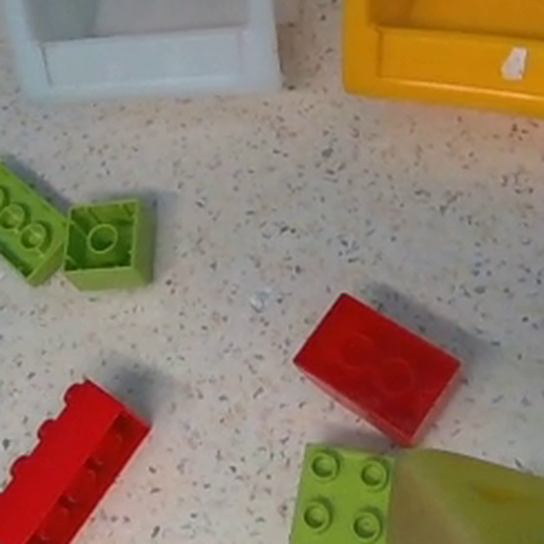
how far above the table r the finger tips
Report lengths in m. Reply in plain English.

The tips are 0.225 metres up.

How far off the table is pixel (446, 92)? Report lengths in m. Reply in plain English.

Its height is 0.032 metres.

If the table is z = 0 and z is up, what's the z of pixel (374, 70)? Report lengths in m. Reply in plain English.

Its height is 0.038 metres.

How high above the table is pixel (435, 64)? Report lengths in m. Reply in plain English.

Its height is 0.039 metres.

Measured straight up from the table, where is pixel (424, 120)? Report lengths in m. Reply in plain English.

Its height is 0.000 metres.

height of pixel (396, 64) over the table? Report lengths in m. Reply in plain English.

Its height is 0.039 metres.

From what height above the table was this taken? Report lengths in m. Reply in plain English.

The camera is at 0.318 metres.

